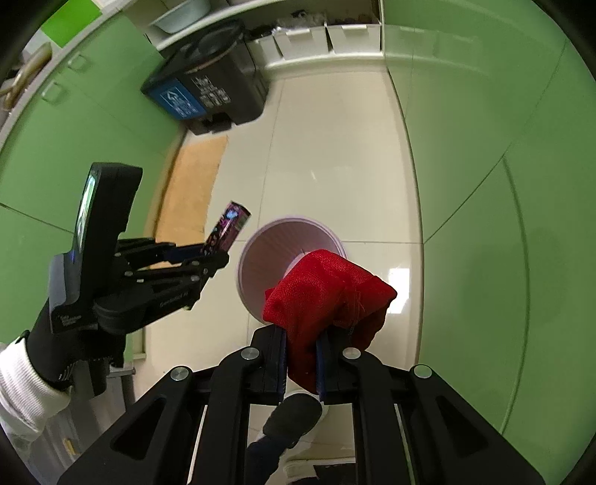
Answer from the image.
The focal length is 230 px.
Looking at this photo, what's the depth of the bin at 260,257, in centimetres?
48.1 cm
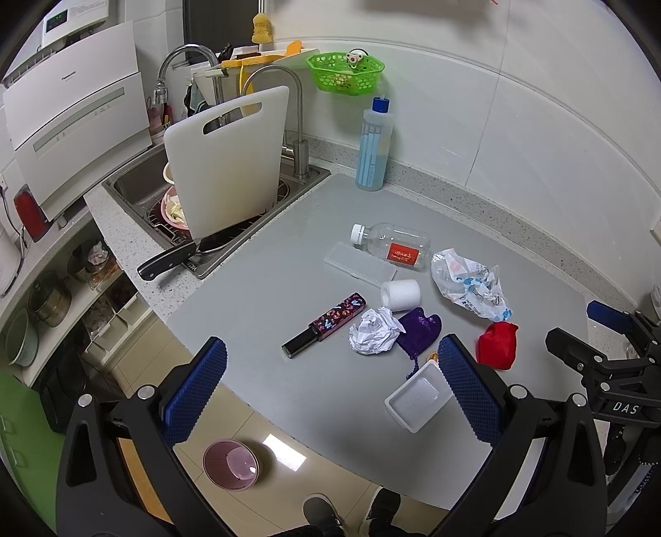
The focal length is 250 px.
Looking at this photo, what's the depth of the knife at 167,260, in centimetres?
35.1 cm
